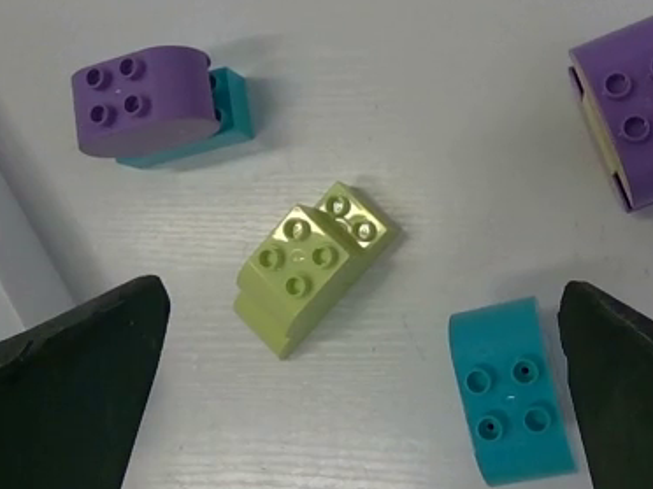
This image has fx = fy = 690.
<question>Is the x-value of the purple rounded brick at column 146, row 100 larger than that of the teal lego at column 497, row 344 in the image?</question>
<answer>No</answer>
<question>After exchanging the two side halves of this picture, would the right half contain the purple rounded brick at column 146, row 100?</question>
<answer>Yes</answer>
